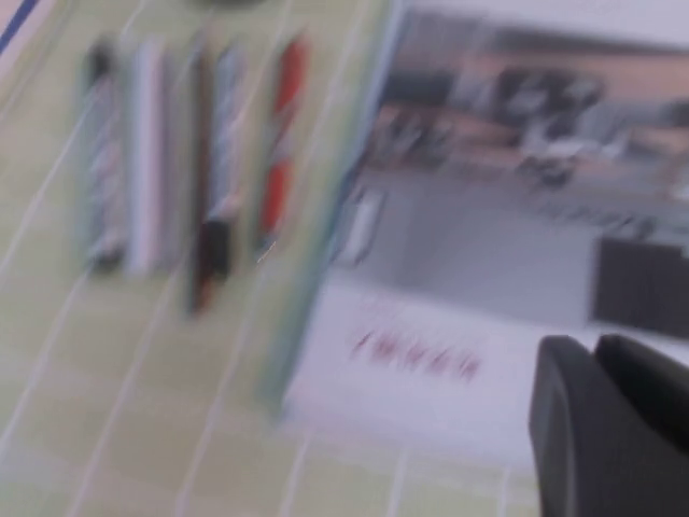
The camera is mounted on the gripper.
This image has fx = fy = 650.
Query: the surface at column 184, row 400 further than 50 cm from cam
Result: no
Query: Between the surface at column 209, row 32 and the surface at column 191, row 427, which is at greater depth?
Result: the surface at column 209, row 32
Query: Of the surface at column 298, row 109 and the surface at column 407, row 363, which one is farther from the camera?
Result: the surface at column 298, row 109
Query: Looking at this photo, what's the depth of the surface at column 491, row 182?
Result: roughly 35.8 cm
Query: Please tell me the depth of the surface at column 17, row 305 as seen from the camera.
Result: roughly 34.9 cm
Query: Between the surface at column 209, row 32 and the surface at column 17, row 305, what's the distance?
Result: roughly 20.8 cm
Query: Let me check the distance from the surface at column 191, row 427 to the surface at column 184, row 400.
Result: roughly 1.4 cm
